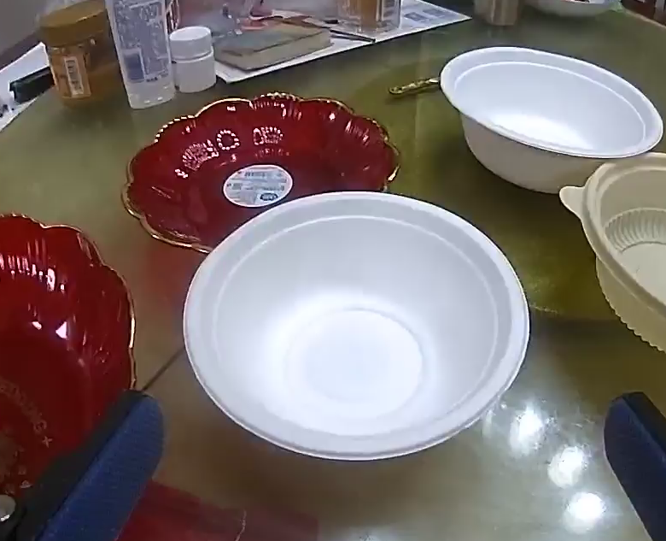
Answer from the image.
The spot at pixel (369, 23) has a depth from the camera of 50.2 cm.
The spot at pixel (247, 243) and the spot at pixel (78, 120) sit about 32.0 cm from each other.
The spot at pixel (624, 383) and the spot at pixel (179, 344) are 24.3 cm apart.
